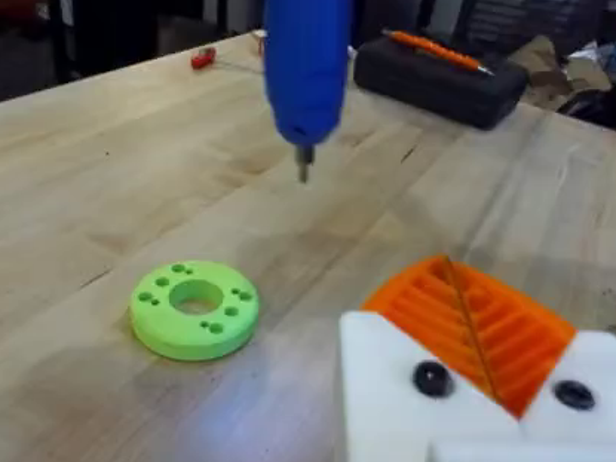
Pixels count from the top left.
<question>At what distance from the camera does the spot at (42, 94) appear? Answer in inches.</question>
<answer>26.3</answer>
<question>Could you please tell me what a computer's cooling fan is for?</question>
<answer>It moves air through the computer to carry heat away from its components.</answer>
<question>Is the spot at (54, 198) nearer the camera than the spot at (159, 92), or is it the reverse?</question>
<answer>spot at (54, 198)</answer>
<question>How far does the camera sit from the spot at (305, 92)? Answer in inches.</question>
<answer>10.5</answer>
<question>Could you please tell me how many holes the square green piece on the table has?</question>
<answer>The green piece is round, not square.</answer>
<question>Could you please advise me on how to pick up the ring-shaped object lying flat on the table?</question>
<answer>Grip it by opposite sides of its outer edge and lift it straight up.</answer>
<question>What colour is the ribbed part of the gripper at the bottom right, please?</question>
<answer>The ribbed part of the gripper is orange.</answer>
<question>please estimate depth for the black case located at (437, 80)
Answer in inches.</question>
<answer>30.4</answer>
